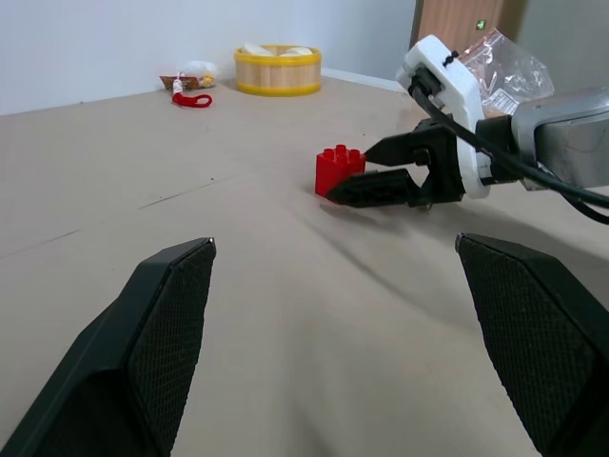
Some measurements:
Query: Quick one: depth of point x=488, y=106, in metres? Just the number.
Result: 0.412
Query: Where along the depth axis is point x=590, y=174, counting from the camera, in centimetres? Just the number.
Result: 22.2
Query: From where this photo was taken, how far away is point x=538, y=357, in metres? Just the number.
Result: 0.068
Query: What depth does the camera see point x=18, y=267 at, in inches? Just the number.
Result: 9.5
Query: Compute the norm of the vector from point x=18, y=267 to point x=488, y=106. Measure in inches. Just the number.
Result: 17.9
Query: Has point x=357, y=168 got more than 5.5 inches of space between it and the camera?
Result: yes
